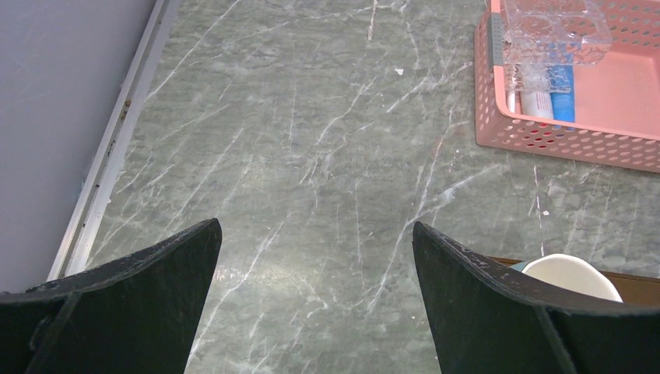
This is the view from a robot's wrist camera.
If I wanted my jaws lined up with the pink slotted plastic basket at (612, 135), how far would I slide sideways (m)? Roughly 0.308 m to the right for the pink slotted plastic basket at (612, 135).
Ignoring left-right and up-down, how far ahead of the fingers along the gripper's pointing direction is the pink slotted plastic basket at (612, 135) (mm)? 191 mm.
